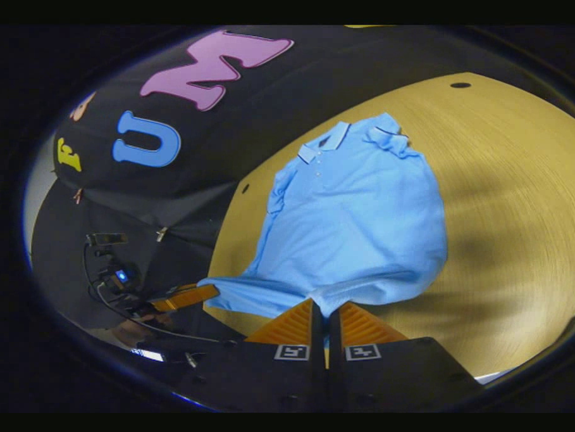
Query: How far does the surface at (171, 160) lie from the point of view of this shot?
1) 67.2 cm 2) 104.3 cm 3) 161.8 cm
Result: 1
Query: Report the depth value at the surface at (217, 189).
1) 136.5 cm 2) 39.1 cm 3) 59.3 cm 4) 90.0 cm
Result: 4
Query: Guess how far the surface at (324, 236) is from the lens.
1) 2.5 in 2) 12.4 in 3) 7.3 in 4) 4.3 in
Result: 2
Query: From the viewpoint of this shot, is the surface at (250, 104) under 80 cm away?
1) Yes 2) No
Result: 1
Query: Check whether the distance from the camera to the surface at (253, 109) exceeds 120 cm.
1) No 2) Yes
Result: 1
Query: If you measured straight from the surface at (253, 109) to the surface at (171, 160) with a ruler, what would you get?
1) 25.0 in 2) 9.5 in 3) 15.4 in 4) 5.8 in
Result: 3
